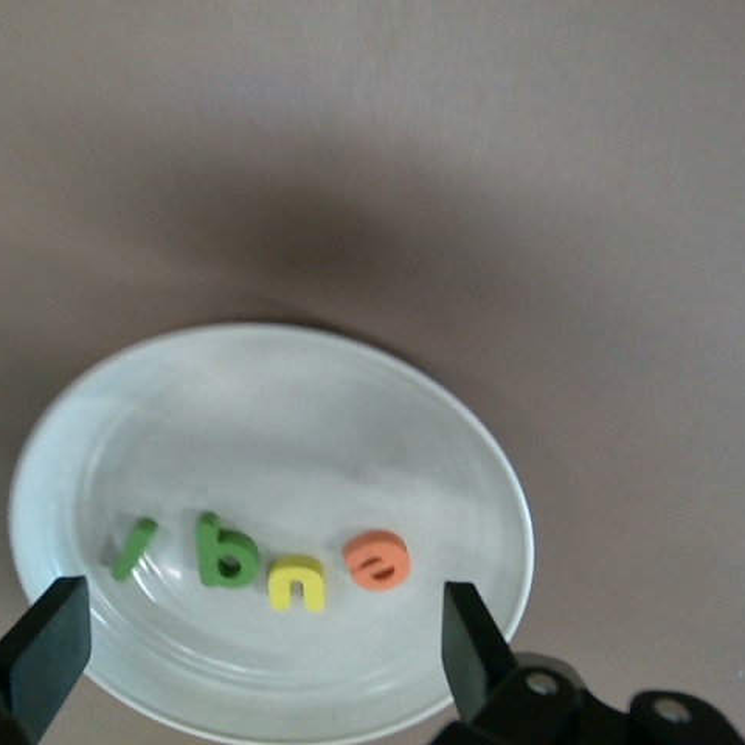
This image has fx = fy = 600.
Euclidean distance to the beige plate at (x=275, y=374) from fingertips:
0.082 meters
